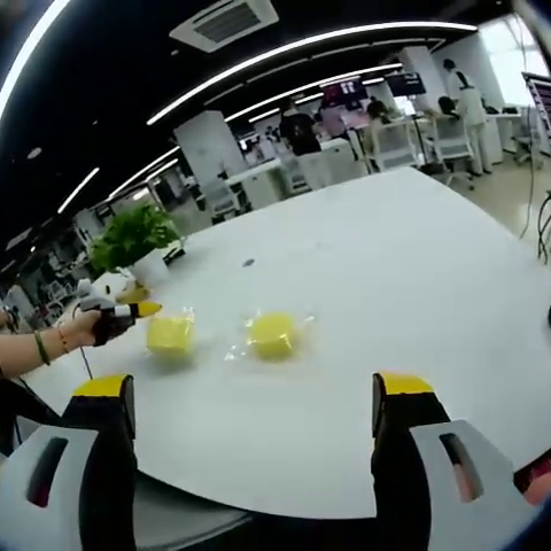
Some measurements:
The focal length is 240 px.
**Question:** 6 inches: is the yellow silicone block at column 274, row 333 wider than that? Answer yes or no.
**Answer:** no

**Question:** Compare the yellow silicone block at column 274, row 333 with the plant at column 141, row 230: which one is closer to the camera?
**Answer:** yellow silicone block

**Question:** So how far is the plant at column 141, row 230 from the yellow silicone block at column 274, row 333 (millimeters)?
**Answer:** 705

